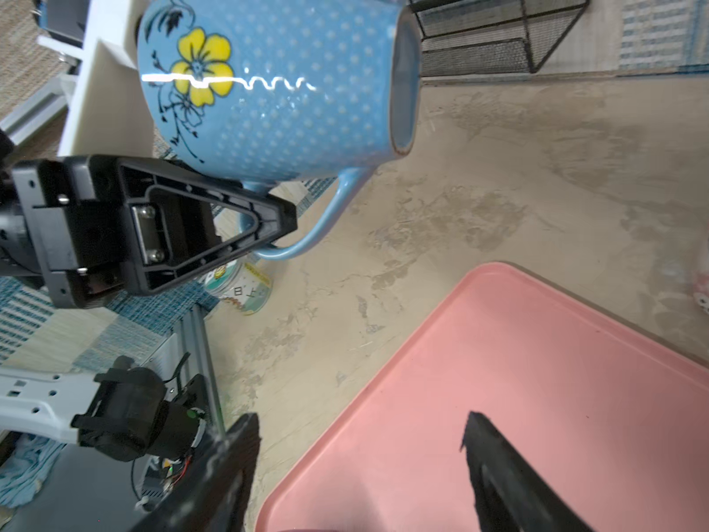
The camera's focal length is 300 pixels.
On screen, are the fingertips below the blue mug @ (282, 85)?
Yes

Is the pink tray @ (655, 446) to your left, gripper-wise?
No

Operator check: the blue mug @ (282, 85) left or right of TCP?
Left

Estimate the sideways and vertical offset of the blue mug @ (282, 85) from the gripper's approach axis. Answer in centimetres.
2.7 centimetres to the left, then 9.2 centimetres up

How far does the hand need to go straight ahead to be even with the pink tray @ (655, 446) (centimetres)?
Approx. 6.6 centimetres

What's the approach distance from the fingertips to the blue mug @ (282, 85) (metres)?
Approx. 0.064 metres

